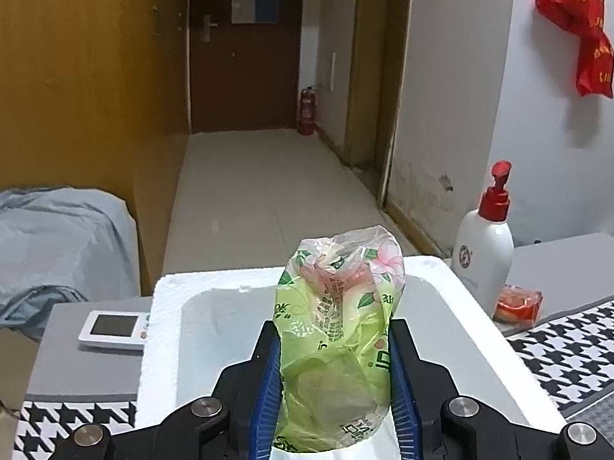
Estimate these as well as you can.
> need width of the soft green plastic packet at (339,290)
around 3.0 centimetres
